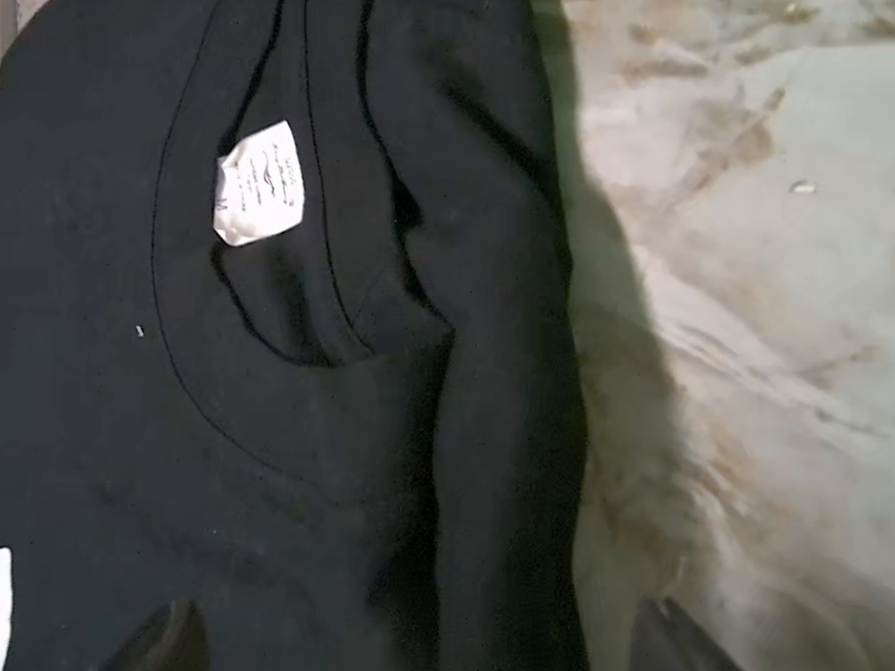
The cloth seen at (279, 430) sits 15 centimetres from the camera.
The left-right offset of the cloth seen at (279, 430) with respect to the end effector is 4 centimetres left.
